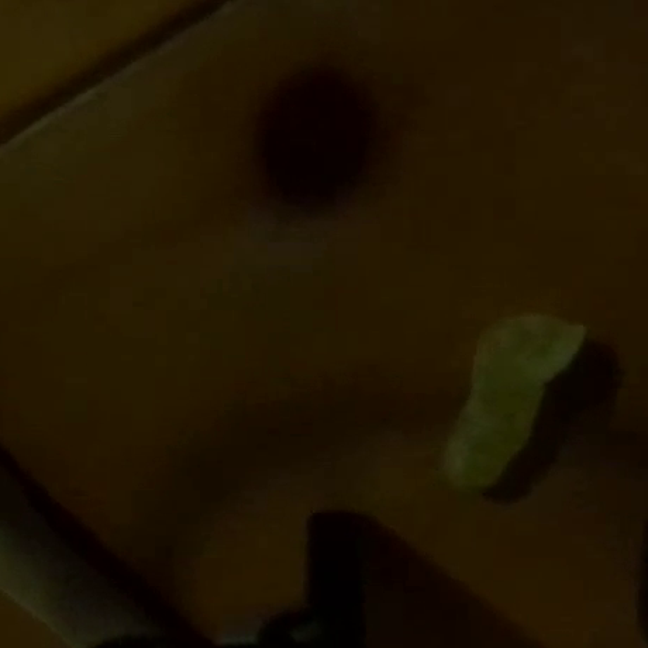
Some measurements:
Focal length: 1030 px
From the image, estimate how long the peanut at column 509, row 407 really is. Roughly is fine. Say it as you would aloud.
Three centimetres.

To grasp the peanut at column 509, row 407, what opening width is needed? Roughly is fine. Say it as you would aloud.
One centimetre.

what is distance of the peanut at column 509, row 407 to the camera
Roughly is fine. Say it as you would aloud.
Fifteen centimetres.

